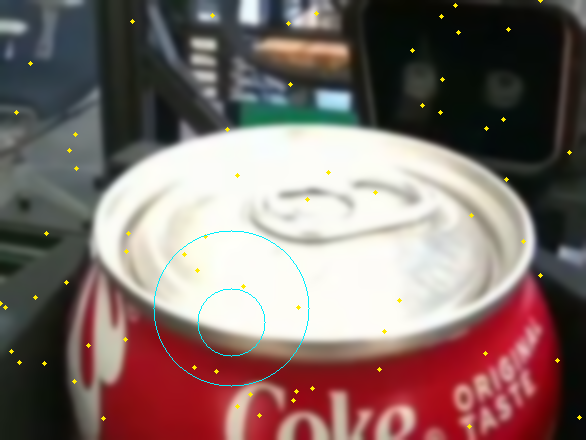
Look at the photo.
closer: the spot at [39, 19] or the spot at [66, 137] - The spot at [39, 19].
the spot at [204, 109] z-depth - 0.520 m.
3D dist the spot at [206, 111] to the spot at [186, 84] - 0.026 m.
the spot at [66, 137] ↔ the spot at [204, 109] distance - 2.844 m.
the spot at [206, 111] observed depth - 0.521 m.
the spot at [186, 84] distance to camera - 0.514 m.
